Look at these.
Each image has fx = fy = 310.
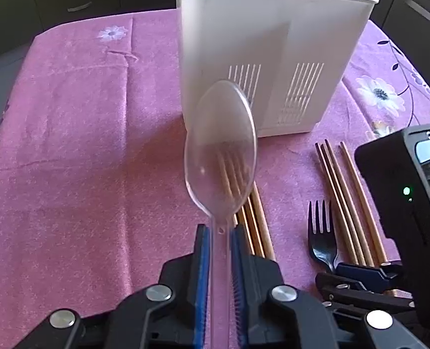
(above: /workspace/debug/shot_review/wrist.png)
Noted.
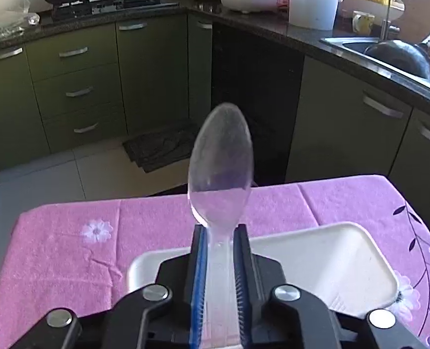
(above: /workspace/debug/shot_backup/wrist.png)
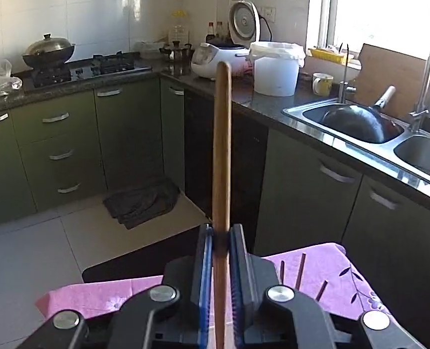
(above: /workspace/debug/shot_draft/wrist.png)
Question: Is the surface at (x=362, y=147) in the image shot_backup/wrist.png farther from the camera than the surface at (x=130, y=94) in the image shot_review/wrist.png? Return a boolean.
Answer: True

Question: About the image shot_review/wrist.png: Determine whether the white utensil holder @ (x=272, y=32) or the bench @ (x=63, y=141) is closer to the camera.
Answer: The white utensil holder.

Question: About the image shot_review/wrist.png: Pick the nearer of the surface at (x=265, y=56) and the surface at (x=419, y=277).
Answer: The surface at (x=419, y=277).

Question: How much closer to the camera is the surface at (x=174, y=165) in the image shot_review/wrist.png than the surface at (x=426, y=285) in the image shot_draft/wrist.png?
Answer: 41.4 centimeters.

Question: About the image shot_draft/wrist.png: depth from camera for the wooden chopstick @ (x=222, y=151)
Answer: 11.1 centimeters.

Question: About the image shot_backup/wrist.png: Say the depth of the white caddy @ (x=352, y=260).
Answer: 17.5 centimeters.

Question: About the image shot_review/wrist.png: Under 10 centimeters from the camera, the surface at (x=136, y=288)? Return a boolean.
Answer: False

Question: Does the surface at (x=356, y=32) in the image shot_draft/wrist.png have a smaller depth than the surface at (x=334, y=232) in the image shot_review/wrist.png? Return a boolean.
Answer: False

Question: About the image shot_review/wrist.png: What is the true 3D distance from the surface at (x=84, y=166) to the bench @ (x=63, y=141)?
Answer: 4.3 centimeters.

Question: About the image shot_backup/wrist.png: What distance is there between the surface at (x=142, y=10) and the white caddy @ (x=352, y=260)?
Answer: 155.6 centimeters.

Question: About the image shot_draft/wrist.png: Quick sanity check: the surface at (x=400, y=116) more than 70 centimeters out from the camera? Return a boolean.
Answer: True

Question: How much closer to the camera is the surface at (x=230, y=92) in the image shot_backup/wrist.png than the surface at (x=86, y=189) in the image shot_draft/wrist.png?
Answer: 37.7 centimeters.

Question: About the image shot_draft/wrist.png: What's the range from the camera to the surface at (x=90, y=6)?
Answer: 172.1 centimeters.

